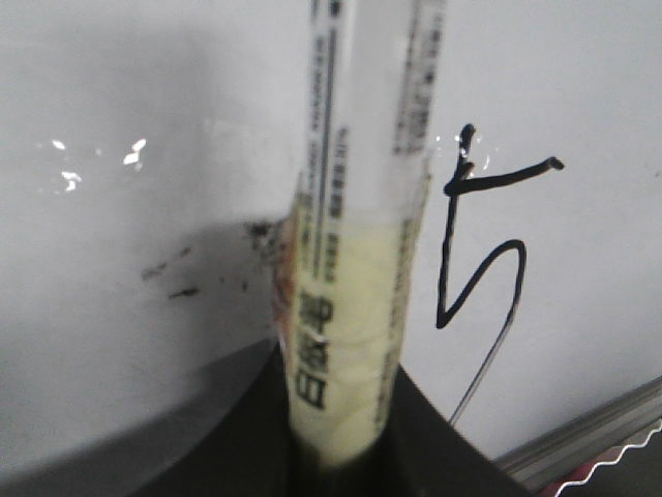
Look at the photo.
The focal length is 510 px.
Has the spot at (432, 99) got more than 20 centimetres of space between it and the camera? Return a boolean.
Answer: false
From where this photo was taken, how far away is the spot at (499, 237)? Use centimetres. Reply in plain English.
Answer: The distance between the lens and the spot at (499, 237) is 14.6 centimetres.
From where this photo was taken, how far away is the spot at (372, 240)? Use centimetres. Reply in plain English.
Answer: The spot at (372, 240) has a depth from the camera of 6.4 centimetres.
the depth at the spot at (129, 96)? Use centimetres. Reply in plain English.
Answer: The estimated depth of the spot at (129, 96) from the camera is 8.7 centimetres.
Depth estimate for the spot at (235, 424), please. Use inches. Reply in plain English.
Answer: The range from the camera to the spot at (235, 424) is 3.0 inches.
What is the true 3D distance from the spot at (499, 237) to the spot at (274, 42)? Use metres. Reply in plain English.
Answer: The 3D distance between the spot at (499, 237) and the spot at (274, 42) comes to 0.085 metres.
